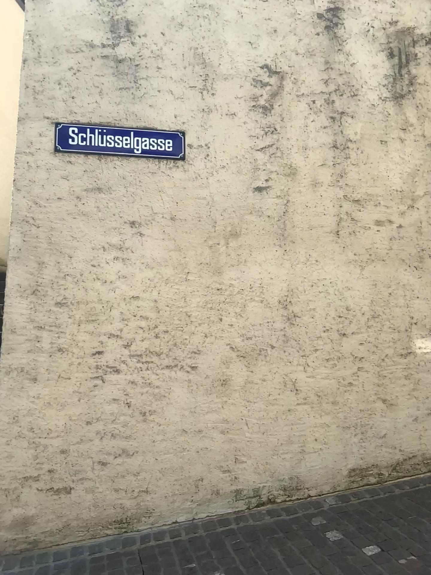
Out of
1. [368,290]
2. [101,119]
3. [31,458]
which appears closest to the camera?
[31,458]

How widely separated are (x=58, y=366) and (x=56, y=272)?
24.3 inches

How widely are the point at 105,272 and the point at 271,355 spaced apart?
4.23 feet

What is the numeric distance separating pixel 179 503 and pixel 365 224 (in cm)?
241

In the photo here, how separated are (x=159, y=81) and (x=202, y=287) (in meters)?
1.56

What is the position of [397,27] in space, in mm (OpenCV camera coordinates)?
(1500, -2144, 3975)

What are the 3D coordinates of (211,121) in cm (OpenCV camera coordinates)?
(-4, -122, 356)

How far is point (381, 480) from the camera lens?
342 cm

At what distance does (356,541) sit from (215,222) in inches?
86.1

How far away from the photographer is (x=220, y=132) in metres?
3.56

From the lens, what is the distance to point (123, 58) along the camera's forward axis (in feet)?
11.5

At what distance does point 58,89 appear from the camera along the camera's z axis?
3365mm

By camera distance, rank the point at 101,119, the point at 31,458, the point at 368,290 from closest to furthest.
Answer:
the point at 31,458 < the point at 101,119 < the point at 368,290

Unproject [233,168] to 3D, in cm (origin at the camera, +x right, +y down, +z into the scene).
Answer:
(13, -86, 353)

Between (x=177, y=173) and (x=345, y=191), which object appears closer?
(x=177, y=173)

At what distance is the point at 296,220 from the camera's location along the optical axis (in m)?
3.57

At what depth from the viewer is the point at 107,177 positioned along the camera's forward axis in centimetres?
333

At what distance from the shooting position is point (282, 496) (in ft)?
10.7

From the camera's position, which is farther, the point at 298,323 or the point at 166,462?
the point at 298,323

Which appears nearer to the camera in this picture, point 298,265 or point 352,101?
point 298,265

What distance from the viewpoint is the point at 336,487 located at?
337 cm

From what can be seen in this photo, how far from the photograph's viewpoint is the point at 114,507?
120 inches

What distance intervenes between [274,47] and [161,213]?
5.35 ft
